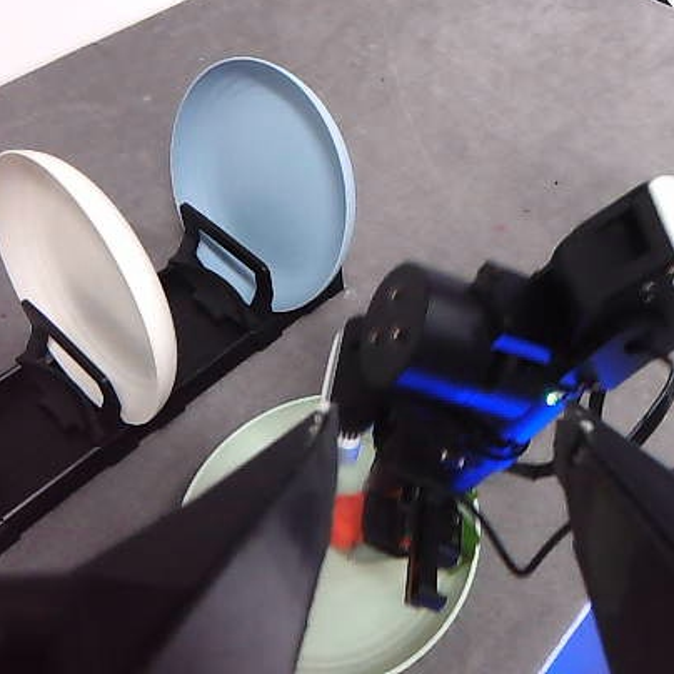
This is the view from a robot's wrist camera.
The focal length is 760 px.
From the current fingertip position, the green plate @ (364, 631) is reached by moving 5.3 centimeters left, 30.5 centimeters down and 25.4 centimeters forward.
